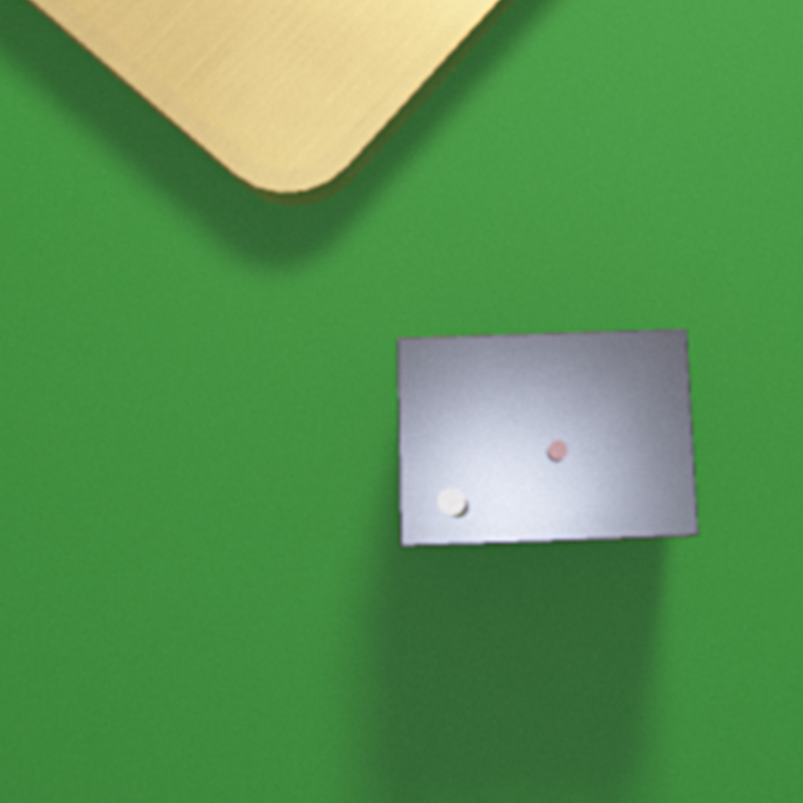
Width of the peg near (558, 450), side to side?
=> 0.4 centimetres
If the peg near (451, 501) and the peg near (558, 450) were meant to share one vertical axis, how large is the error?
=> 2.4 centimetres
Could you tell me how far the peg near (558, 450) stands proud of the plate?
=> 0.6 centimetres
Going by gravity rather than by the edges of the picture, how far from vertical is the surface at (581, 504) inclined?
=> 90 deg
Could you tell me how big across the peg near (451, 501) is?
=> 0.5 centimetres
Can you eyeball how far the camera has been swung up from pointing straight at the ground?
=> 8 deg
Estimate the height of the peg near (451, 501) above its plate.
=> 3.9 centimetres
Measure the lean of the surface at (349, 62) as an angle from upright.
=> 90 deg
